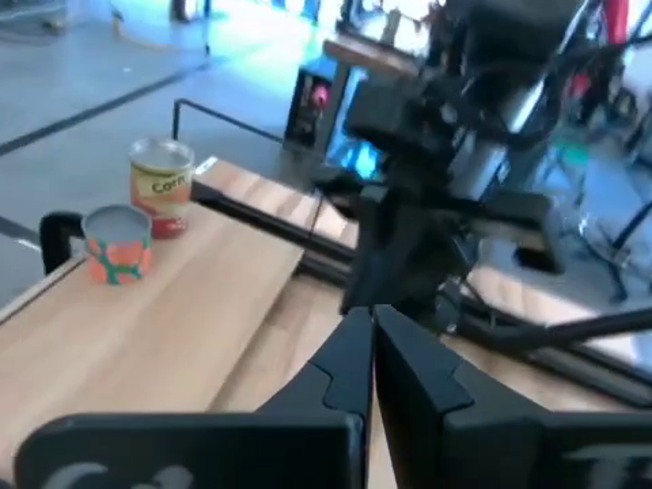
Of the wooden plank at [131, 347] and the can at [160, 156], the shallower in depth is the wooden plank.
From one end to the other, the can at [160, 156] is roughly 4.4 inches.
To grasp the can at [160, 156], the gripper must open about 2.4 inches.
